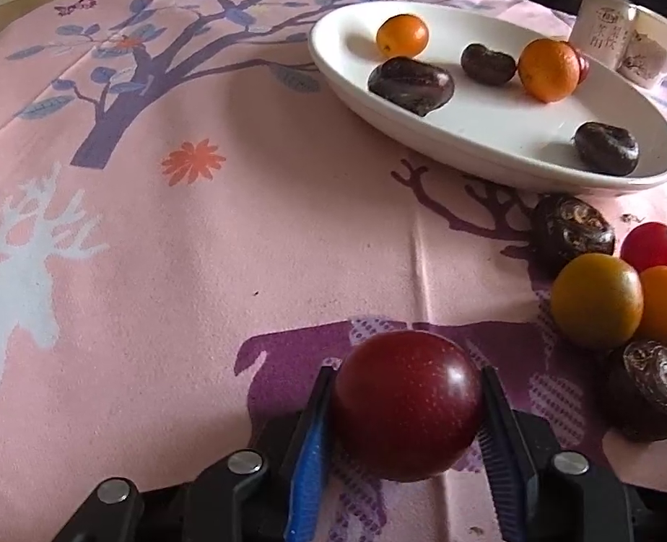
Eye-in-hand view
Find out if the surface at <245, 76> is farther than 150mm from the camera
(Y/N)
Y
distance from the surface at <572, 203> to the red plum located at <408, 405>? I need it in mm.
139mm
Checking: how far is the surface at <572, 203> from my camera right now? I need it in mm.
179mm
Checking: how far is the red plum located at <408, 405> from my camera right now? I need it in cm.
9.4cm
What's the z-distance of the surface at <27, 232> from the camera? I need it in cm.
16.7cm
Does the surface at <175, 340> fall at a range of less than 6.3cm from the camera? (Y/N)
N
